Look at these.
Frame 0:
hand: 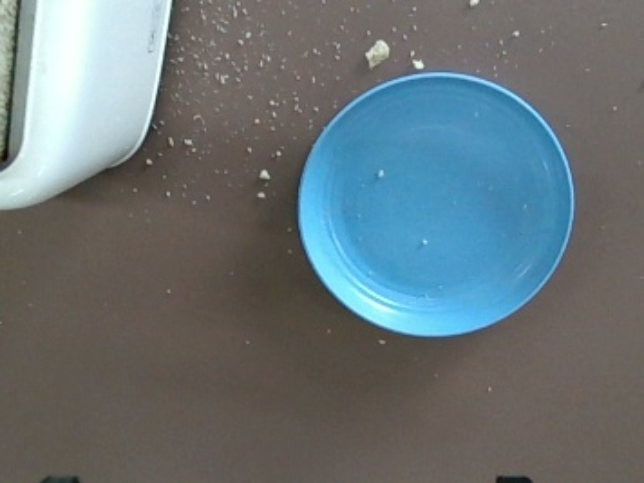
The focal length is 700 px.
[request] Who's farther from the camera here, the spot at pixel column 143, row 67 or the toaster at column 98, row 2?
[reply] the spot at pixel column 143, row 67
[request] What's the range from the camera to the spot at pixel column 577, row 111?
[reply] 497 millimetres
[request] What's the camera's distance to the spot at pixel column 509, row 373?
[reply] 568 millimetres
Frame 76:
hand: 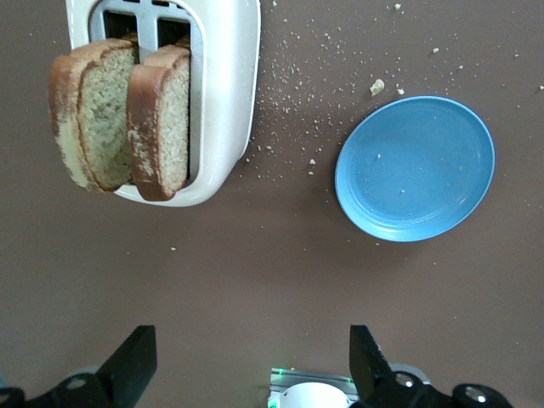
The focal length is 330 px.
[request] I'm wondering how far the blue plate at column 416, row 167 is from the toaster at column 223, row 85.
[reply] 289 millimetres
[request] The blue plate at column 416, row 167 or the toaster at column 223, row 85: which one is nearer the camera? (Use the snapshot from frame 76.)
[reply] the toaster
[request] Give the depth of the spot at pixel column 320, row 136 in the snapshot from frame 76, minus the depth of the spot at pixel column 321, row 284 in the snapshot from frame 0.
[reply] -123 millimetres
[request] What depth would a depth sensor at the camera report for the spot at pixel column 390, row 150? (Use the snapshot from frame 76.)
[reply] 427 millimetres
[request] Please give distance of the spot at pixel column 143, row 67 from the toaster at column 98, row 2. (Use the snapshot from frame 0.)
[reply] 94 millimetres
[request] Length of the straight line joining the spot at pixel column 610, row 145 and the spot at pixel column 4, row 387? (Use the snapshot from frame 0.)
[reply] 529 millimetres
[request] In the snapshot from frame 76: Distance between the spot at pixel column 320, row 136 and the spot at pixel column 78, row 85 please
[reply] 293 millimetres
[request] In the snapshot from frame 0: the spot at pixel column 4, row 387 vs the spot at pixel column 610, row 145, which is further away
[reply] the spot at pixel column 4, row 387
